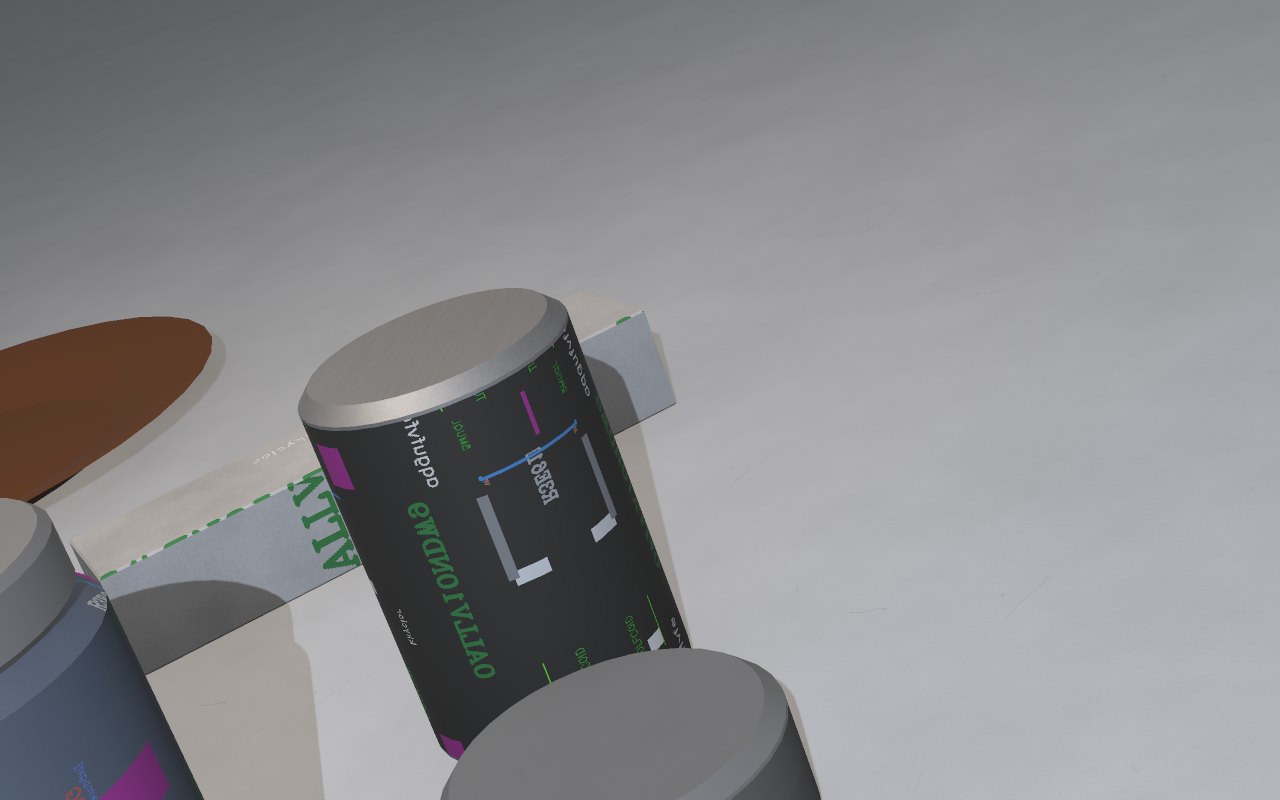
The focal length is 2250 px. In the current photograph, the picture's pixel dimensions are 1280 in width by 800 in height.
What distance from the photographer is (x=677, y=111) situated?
1.167 meters

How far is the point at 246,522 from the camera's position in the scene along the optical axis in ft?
2.409

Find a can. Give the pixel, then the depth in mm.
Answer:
(487,503), 558 mm

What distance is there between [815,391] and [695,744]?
274 mm

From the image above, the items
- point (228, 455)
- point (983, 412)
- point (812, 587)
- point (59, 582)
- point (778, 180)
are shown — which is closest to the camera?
point (59, 582)

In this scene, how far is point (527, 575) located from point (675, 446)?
199 millimetres

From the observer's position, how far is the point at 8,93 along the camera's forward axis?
6.607 ft

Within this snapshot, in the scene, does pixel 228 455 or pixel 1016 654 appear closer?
pixel 1016 654

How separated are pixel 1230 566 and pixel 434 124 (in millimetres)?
832

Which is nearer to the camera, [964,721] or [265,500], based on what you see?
[964,721]

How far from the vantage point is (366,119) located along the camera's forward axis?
1404 mm

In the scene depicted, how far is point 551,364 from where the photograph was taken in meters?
0.563

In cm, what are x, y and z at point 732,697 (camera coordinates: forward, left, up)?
(51.8, -2.1, -6.8)

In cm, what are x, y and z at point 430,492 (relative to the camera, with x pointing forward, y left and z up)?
(55.6, 5.2, -2.3)

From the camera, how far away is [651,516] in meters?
0.713

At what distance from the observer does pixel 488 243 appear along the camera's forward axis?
41.69 inches

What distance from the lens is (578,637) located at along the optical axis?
0.575 meters

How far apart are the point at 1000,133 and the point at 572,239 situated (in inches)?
7.83
